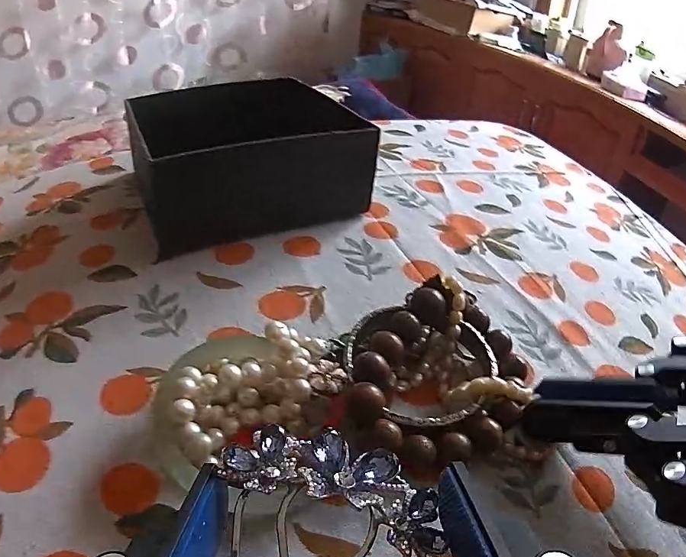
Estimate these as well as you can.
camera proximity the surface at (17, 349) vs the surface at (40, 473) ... The surface at (40, 473)
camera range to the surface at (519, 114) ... 149.1 cm
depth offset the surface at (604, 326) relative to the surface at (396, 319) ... 5.0 cm
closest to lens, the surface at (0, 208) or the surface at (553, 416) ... The surface at (553, 416)
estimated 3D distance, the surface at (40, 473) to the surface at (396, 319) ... 15.0 cm
